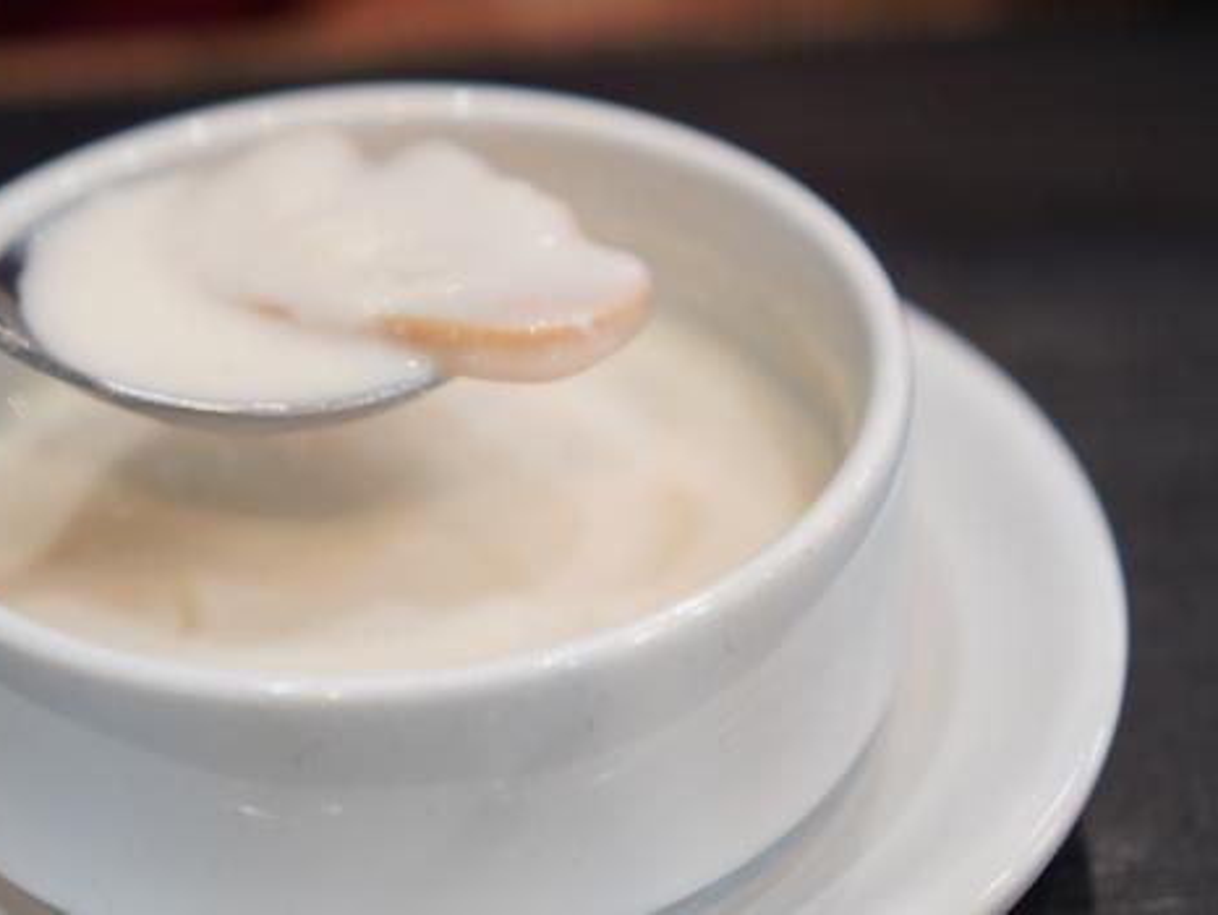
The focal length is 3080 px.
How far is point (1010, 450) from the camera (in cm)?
31.3
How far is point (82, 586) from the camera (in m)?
0.29
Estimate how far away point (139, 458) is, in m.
0.31
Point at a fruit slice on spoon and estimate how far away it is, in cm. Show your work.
Pixel: (411, 254)
Endpoints: (186, 202), (646, 312)
Span in the image = √((646 − 186)² + (312 − 202)²) = 473 px
Actual span ≈ 4.6 cm
Depth = focal length × actual span ÷ span in the image = 3080 × 4.6 ÷ 473 = 30.0 cm
